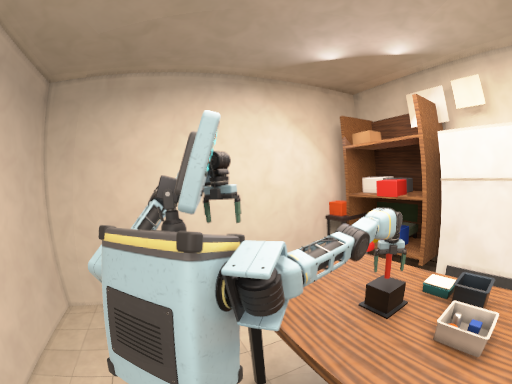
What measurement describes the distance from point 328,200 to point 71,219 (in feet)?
12.592

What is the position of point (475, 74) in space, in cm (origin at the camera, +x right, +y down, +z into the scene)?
(292.7, -156.7, 183.5)

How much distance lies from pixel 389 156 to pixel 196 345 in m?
3.960

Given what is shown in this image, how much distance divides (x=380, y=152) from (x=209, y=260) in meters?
3.954

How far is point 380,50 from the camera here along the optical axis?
2268 mm

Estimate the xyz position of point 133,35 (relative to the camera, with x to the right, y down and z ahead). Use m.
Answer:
(-1.208, -1.543, 1.718)

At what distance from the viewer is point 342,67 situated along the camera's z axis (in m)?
2.872

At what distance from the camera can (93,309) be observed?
2217mm

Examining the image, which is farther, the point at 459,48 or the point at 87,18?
the point at 459,48

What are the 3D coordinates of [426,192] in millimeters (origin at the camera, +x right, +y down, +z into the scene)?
(1996, 6, 2230)

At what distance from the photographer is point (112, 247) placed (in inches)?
19.61

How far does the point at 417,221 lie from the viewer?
9.931 feet

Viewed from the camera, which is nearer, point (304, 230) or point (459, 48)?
point (459, 48)

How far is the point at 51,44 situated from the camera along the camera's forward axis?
1336 mm

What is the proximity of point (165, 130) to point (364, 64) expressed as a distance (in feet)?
9.398

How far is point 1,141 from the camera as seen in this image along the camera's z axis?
114.6 centimetres

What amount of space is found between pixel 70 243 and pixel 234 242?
2.867 meters

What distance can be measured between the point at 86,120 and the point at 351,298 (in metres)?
3.226

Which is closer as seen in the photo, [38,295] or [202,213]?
[38,295]

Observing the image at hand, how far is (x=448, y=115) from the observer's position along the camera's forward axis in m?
2.288

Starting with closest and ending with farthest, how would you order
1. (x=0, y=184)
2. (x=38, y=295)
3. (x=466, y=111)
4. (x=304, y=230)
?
(x=0, y=184) < (x=38, y=295) < (x=466, y=111) < (x=304, y=230)

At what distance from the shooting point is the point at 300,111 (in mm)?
3538

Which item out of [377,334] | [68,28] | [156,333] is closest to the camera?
[156,333]
